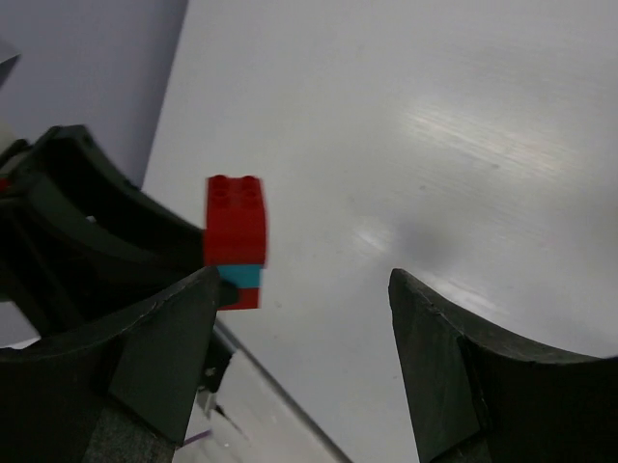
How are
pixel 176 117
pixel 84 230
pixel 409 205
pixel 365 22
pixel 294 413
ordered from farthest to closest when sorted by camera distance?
1. pixel 176 117
2. pixel 294 413
3. pixel 365 22
4. pixel 409 205
5. pixel 84 230

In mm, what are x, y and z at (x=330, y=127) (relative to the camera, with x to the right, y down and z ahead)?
(15, -109, 407)

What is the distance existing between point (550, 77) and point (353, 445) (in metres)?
0.374

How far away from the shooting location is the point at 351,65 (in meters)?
0.391

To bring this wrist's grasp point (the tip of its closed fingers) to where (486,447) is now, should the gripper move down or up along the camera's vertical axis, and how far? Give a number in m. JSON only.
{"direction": "down", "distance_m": 0.021}

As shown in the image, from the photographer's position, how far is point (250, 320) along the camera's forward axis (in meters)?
0.490

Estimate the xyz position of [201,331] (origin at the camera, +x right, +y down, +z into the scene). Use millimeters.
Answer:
(-39, 34, 127)

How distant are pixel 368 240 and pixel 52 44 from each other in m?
0.543

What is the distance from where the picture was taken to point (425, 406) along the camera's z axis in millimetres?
98

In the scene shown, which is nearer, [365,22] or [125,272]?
[125,272]

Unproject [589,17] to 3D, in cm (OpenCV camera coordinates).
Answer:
(19.0, -14.7, 26.0)

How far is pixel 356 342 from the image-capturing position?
1.256 feet

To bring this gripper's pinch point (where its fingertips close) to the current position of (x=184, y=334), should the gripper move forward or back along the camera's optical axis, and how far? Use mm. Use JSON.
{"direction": "back", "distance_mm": 37}

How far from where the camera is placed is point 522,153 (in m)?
0.286

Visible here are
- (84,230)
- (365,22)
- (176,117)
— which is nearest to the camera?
(84,230)

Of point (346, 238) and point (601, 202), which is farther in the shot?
point (346, 238)

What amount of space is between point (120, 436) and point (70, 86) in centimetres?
66.1

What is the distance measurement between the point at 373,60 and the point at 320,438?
1.317ft

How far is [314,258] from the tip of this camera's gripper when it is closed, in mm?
272

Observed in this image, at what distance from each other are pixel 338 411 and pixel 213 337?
21.1 cm

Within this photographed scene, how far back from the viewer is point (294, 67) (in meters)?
0.444

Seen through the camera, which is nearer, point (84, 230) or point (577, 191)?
point (84, 230)

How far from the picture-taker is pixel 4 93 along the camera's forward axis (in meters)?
0.531

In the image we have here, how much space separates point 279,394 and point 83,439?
1.365ft

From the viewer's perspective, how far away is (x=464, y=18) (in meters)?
0.316

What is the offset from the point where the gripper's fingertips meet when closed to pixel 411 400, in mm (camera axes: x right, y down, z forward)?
(34, 33, -37)

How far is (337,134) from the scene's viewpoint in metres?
0.401
